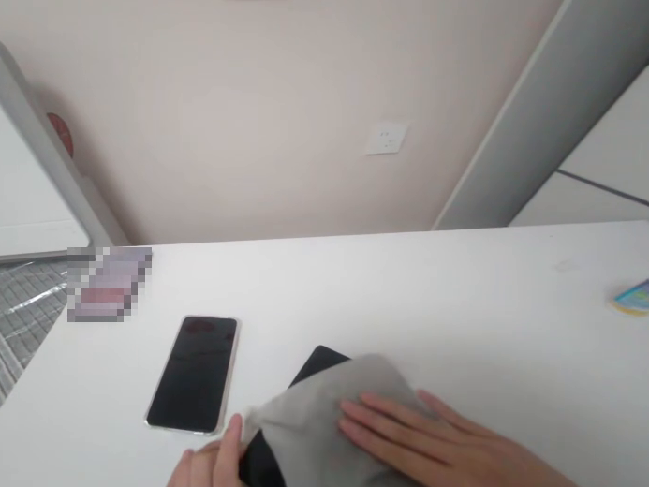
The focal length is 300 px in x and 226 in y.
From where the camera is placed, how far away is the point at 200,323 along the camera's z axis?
0.343m

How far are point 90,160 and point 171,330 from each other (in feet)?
2.077

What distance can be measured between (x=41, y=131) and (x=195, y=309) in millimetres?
509

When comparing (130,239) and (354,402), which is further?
(130,239)

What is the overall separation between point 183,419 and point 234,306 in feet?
0.564

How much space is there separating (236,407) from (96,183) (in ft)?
2.392

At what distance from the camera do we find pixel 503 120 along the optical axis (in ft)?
2.674

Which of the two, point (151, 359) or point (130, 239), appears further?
point (130, 239)

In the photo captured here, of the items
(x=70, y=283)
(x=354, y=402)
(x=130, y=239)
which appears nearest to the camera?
(x=354, y=402)

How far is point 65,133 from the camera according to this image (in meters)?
0.523

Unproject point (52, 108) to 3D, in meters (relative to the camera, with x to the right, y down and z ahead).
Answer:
(-0.572, -0.388, 0.495)

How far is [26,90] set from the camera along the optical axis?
37.0cm

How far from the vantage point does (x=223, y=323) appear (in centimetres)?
34.6

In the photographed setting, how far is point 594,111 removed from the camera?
70.8 cm

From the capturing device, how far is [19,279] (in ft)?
1.837

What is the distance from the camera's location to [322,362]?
0.328 m

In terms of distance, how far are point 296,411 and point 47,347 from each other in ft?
1.001

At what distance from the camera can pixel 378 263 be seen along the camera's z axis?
19.15 inches

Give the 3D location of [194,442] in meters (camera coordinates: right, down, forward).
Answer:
(-0.114, 0.235, 0.250)

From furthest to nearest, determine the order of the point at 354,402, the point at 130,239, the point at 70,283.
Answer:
the point at 130,239, the point at 70,283, the point at 354,402

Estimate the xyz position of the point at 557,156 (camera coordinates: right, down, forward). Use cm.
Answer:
(46.9, -24.6, 78.7)

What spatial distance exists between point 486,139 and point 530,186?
18.1 cm
